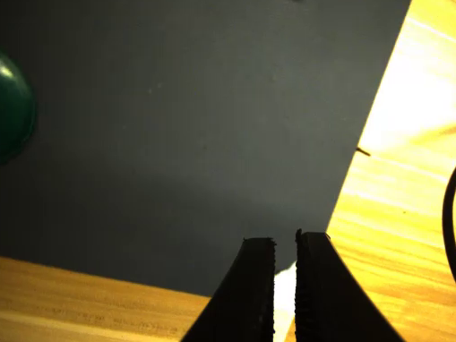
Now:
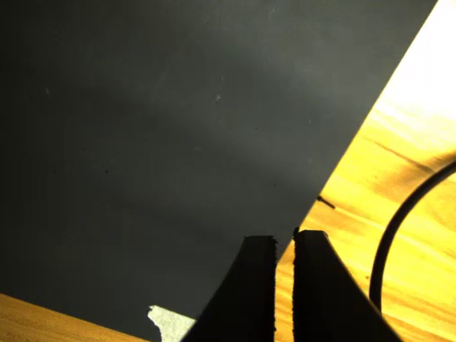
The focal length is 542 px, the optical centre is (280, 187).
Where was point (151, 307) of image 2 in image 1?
hidden
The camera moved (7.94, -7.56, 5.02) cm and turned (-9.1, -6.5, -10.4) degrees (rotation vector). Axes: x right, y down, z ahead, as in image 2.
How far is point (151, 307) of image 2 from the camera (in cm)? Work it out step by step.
Match in image 1: hidden, so can't triangulate
Depth by eye ≈ 31.0 cm
